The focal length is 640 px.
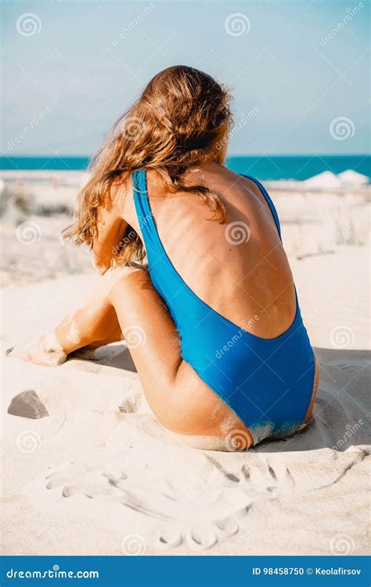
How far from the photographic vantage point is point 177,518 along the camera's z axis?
2.26 m

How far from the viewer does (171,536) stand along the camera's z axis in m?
2.17

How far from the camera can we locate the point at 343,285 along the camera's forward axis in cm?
559

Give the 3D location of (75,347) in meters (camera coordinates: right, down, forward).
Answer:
(-0.60, 0.30, 3.53)

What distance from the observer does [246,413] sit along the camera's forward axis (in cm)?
261

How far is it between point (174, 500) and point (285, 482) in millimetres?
449

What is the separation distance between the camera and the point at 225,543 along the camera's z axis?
2.14 meters

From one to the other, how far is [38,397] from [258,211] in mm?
1497

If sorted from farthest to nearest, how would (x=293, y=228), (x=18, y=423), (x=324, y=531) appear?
(x=293, y=228) → (x=18, y=423) → (x=324, y=531)

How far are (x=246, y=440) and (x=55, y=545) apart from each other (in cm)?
90

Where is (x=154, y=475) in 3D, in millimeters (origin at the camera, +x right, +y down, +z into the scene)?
(-122, 716, 2531)

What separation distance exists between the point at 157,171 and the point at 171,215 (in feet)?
0.66

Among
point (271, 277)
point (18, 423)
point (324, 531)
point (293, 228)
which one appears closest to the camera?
point (324, 531)

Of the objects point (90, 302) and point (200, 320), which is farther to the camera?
point (90, 302)

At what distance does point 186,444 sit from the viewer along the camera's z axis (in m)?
2.69

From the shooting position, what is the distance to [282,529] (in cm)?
220

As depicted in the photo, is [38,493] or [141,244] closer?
[38,493]

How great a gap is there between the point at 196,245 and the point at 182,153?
43 centimetres

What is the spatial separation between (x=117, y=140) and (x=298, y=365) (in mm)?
1241

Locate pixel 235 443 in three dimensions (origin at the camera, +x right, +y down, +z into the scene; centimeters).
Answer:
(21, 62, 267)

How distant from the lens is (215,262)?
2520 mm

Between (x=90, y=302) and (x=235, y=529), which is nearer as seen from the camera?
(x=235, y=529)

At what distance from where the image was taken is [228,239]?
2541 mm
